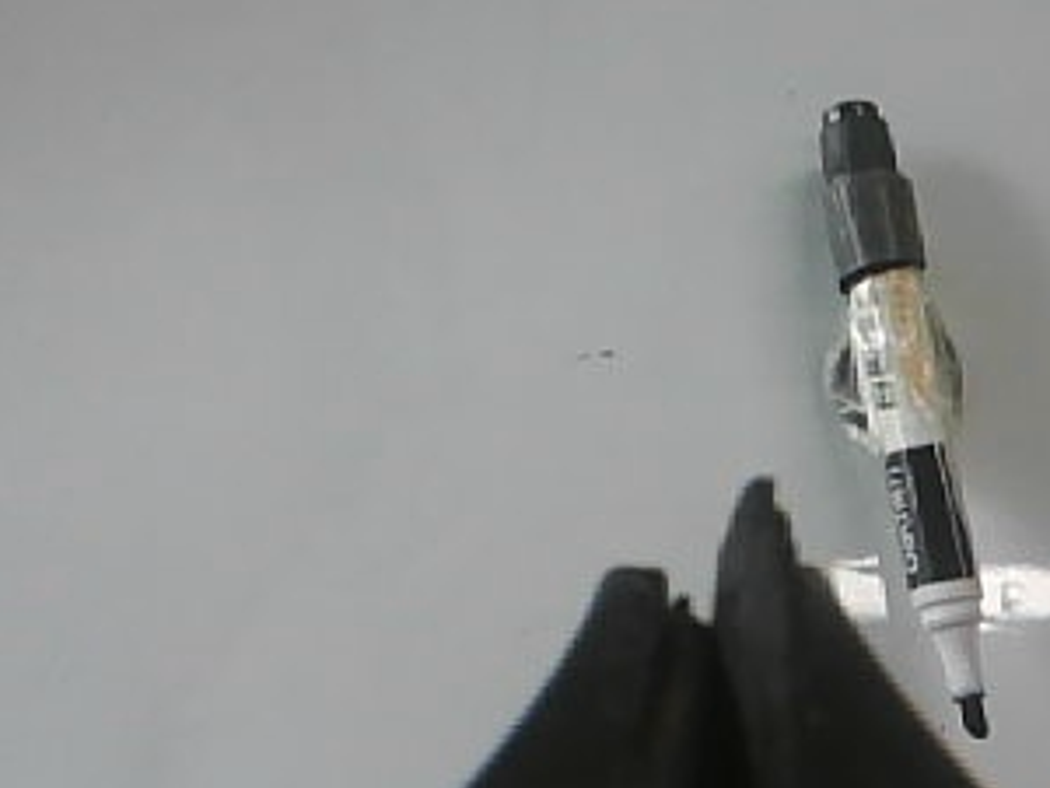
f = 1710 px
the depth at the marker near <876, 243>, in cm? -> Estimated at 36cm.
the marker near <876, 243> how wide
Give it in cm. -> 2cm
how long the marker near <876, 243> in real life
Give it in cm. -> Somewhere around 14cm.
